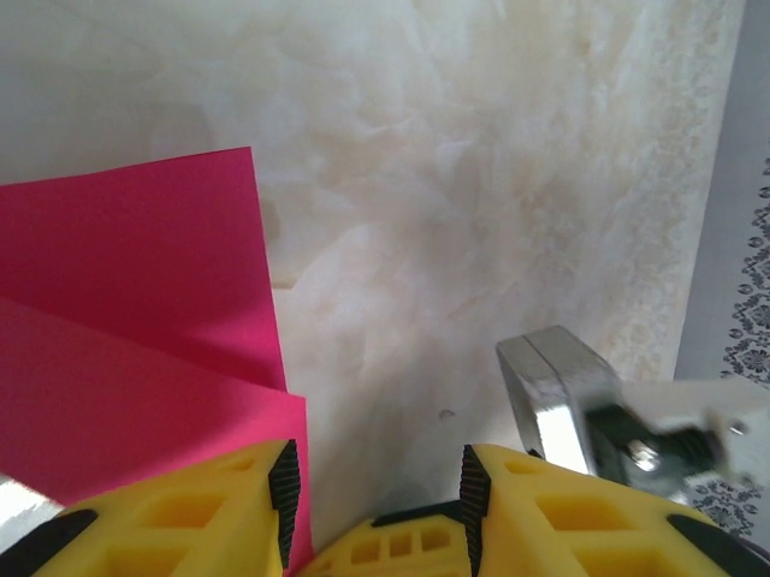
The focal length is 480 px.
Aligning with the pink paper seen at [146, 253]. Lateral correction? Vertical correction?
Options: right by 5 cm, up by 4 cm | left by 5 cm, down by 4 cm | right by 5 cm, down by 4 cm | left by 5 cm, up by 4 cm

left by 5 cm, up by 4 cm

